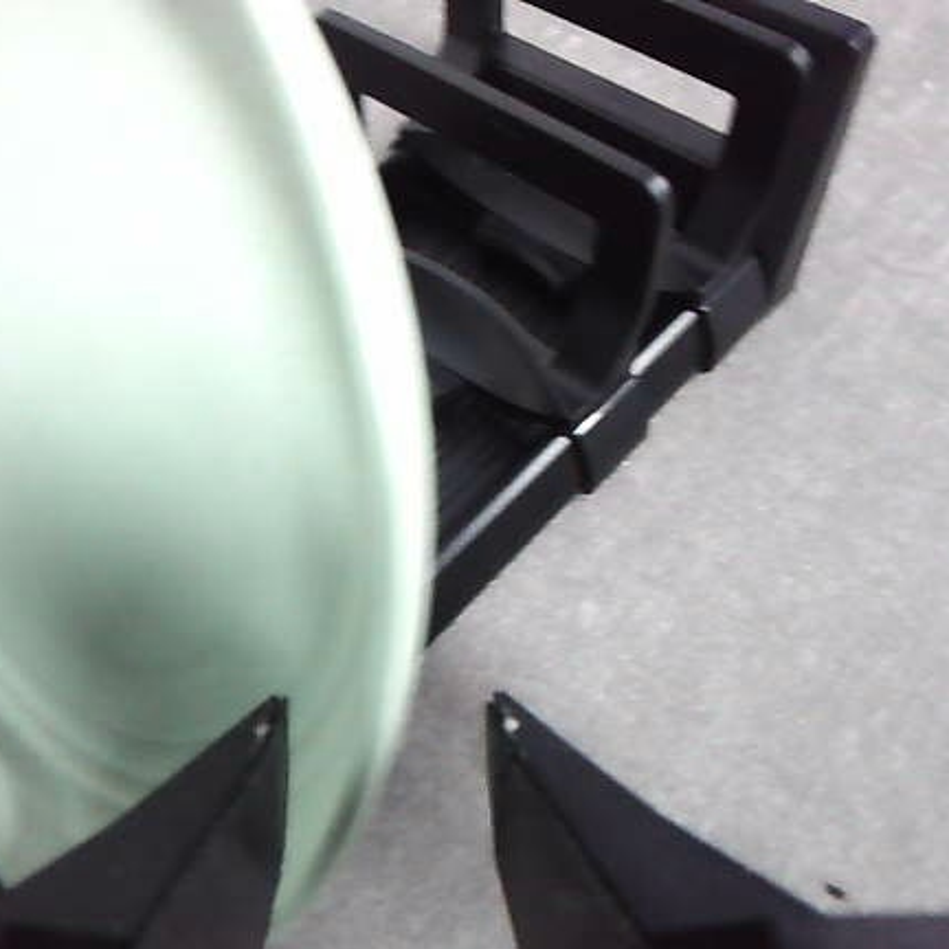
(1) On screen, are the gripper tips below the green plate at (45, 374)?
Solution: Yes.
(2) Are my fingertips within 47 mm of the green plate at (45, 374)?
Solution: No.
